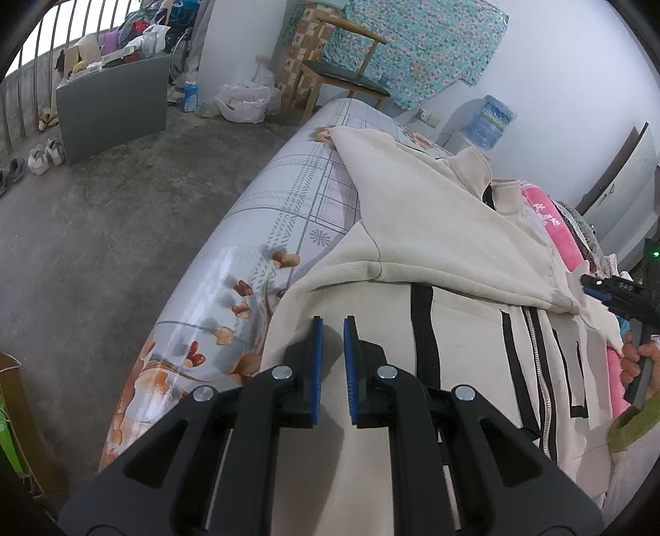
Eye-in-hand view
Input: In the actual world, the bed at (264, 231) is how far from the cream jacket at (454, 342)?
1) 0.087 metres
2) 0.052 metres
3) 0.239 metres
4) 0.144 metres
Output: 4
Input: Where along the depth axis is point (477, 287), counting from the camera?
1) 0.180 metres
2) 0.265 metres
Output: 1
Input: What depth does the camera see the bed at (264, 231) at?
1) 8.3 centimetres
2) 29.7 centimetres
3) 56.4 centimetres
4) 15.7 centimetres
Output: 4
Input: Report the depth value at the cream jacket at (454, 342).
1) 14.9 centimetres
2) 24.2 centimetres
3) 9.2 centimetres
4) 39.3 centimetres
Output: 1
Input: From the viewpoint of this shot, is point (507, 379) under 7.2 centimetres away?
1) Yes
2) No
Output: 2
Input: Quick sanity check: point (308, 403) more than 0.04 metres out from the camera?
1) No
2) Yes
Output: 2
